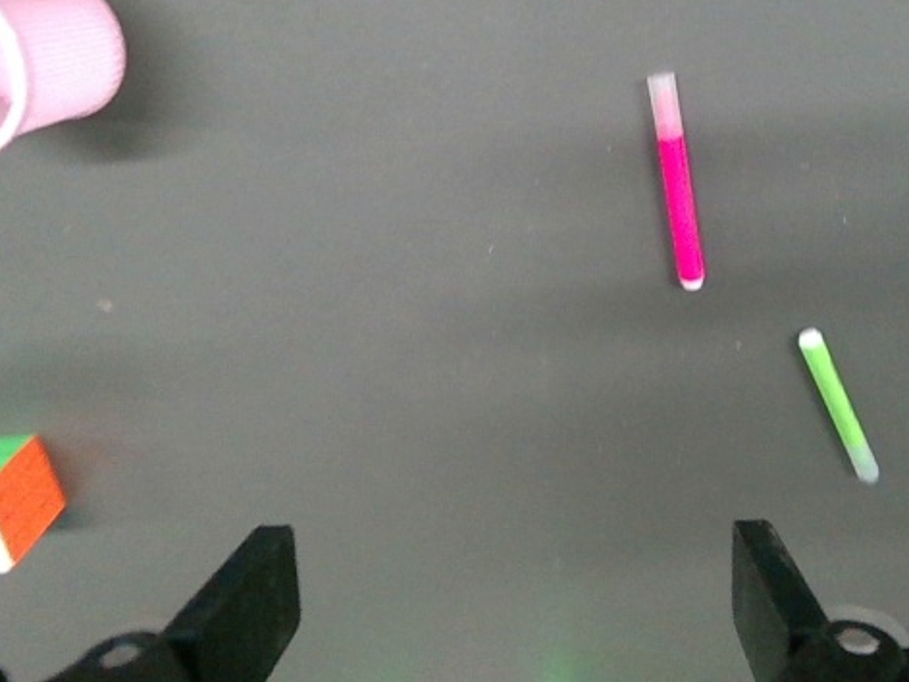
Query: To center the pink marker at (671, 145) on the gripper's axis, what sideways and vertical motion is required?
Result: 71 mm right, 121 mm up
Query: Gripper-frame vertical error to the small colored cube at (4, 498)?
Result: 90 mm down
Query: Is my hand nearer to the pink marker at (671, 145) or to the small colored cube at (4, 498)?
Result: pink marker
